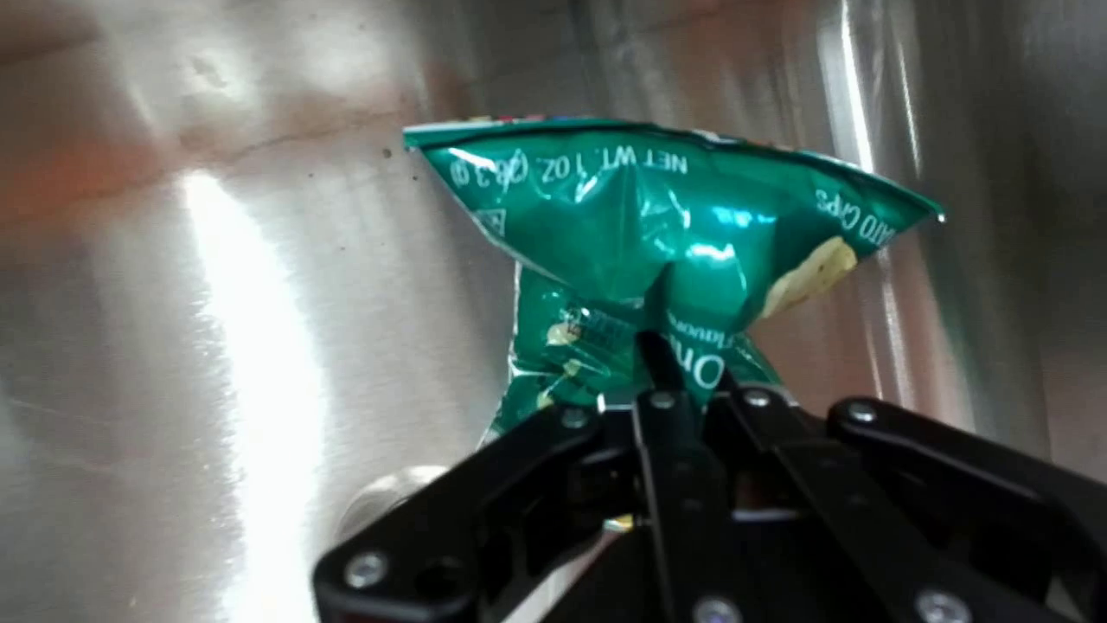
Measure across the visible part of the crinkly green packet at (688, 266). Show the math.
Real size ≈ 5.8 cm
Endpoints: (665, 128), (710, 391)
Apparent size = sqrt((710 - 665)^2 + (391 - 128)^2) = 267 px
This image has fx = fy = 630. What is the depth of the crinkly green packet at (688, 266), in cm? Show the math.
Distance from the camera = focal length * real size / apparent size = 630 * 5.8 / 267 = 13.7 cm
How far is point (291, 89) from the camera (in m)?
0.188
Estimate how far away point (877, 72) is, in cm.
18.2
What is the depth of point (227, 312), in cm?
20.0
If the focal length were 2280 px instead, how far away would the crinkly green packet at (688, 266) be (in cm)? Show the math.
Distance from the camera = focal length * real size / apparent size = 2280 * 5.8 / 267 = 49.5 cm
